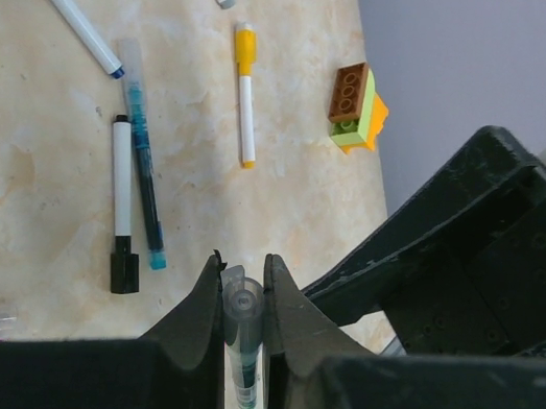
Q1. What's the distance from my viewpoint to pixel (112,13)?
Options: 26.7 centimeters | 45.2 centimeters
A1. 26.7 centimeters

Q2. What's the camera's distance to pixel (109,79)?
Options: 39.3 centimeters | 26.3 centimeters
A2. 26.3 centimeters

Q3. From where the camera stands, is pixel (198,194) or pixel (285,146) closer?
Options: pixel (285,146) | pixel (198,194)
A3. pixel (198,194)

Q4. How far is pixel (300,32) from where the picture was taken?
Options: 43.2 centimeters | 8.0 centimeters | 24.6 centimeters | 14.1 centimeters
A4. 43.2 centimeters

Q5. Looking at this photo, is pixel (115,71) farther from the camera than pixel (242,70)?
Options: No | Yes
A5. No

